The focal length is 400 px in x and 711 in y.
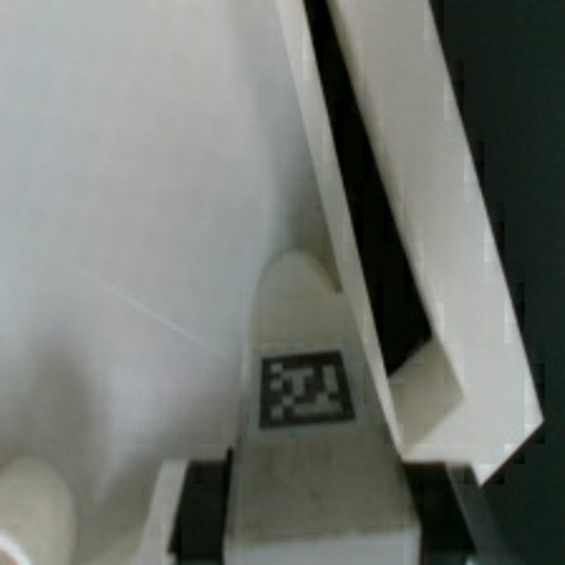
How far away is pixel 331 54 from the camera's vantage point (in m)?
0.13

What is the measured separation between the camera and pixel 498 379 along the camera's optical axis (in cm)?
12.6

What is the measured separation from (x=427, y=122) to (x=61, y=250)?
4.93 inches

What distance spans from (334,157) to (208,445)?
0.07 metres

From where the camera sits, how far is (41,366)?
12.8 cm

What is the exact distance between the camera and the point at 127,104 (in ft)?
0.44

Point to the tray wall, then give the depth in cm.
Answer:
(417, 228), 11.7 cm

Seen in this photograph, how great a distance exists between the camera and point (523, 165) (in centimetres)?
14.1

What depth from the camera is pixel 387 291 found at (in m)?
0.15

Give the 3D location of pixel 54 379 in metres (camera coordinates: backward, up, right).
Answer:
(-0.129, -0.018, -0.075)

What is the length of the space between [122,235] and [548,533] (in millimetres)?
183

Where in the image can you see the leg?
(308, 417)

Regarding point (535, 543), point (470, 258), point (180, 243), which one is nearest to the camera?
point (470, 258)

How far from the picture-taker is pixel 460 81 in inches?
5.35

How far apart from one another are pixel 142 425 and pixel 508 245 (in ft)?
0.44

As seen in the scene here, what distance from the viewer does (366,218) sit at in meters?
0.14

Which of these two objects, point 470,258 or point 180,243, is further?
point 180,243

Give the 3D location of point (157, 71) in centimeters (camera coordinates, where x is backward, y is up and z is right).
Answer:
(-13.3, 3.9, -4.3)
